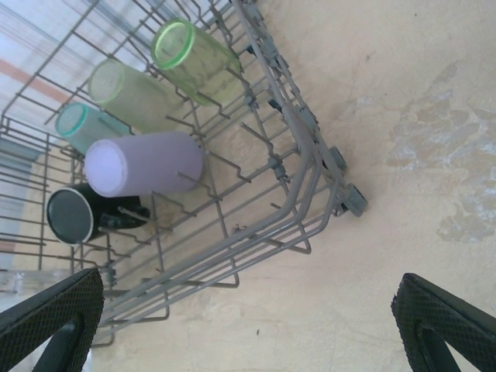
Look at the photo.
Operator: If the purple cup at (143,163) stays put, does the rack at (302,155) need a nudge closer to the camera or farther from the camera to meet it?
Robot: farther
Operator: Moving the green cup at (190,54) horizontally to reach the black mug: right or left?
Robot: left
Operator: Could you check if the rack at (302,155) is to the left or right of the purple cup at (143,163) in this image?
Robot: right
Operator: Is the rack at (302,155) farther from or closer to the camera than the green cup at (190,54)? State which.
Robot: closer
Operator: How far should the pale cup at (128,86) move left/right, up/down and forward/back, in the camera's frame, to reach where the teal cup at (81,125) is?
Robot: 8.0 cm left; 3.9 cm down; 4.1 cm forward
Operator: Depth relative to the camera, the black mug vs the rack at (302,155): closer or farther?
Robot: farther
